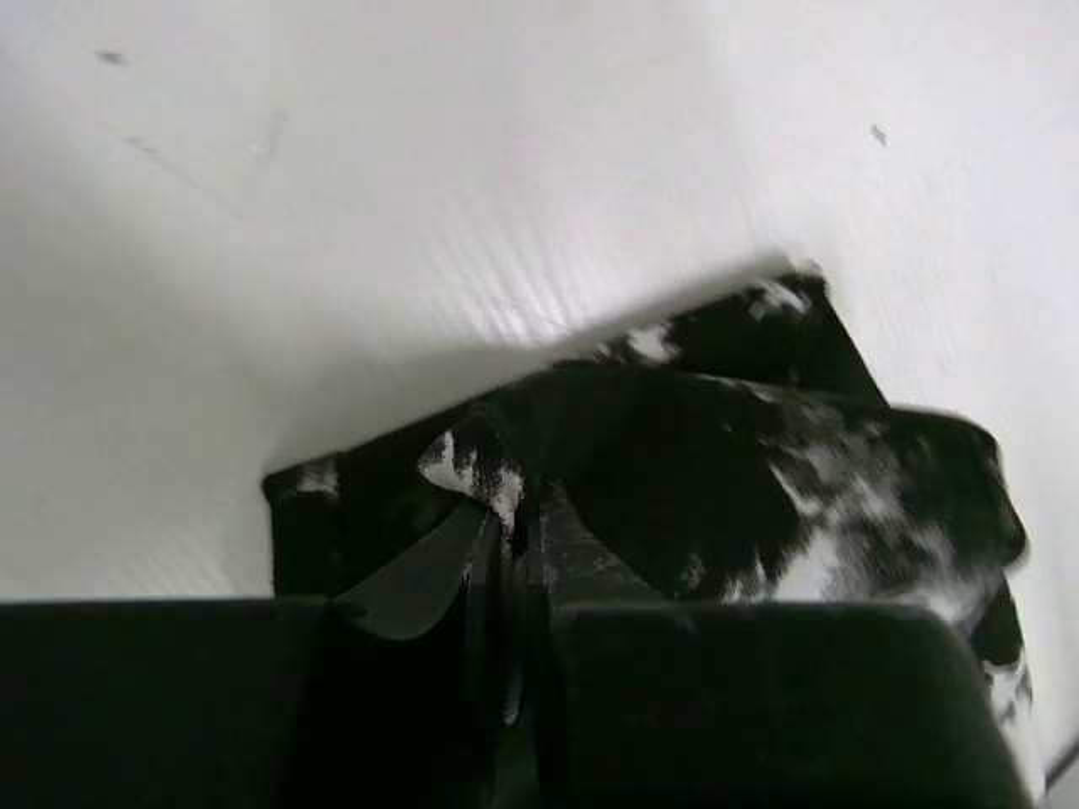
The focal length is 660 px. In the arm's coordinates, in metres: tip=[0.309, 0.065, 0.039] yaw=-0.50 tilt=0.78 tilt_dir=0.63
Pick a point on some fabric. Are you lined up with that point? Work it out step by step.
Fabric: pixel (725, 442)
Where the gripper would land if lowered straight down: (476, 452)
Offset right in the picture ≈ 0.049 m
Offset up in the picture ≈ 0.007 m
Picture right, in the arm's axes = (cos(yaw), sin(yaw)) = (cos(-0.50), sin(-0.50)) = (0.878, -0.479)
Picture up, in the arm's axes = (-sin(yaw), cos(yaw)) = (0.479, 0.878)
Move = offset right × picture right + offset up × picture up = 0.049 × (0.878, -0.479) + 0.007 × (0.479, 0.878) = (0.046, -0.017) m
Target = tip + move = (0.309, 0.065) + (0.046, -0.017) = (0.355, 0.048) m
Length of the move = √(0.046² + (-0.017)²) = 0.049 m
Lined up (within 0.02 m)? 0.049 ≥ 0.02, so no
